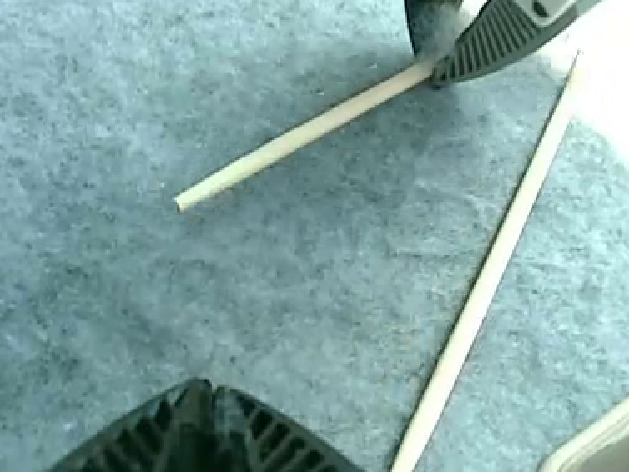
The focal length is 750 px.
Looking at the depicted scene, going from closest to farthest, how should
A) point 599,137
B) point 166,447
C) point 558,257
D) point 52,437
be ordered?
point 166,447 < point 52,437 < point 558,257 < point 599,137

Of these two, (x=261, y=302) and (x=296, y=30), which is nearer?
(x=261, y=302)

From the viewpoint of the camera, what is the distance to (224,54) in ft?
0.797

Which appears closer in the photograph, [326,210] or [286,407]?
[286,407]

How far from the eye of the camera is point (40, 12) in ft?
0.767

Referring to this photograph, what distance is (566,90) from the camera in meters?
0.272

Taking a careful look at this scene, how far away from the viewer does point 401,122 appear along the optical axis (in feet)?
0.805

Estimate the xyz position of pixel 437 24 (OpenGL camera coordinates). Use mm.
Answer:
(40, 70, -253)

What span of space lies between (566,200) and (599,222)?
0.039 feet

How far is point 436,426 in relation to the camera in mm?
193

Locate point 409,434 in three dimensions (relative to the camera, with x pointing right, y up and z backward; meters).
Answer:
(0.024, -0.049, -0.188)

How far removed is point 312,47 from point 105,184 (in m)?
0.089

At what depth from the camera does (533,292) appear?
0.222 m

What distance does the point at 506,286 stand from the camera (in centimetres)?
22.1

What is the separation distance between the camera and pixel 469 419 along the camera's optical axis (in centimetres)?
19.6

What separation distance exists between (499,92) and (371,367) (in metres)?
0.117

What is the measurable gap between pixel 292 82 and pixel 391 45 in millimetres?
42

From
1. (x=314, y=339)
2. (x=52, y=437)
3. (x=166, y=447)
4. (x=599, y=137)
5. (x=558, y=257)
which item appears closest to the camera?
(x=166, y=447)

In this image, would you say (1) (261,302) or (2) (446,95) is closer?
(1) (261,302)

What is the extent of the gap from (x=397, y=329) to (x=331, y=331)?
19mm

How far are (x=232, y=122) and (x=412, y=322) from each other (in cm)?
8.1

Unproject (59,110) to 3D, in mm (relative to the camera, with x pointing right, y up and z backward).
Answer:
(-74, 36, -216)

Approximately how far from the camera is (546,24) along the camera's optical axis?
200 millimetres
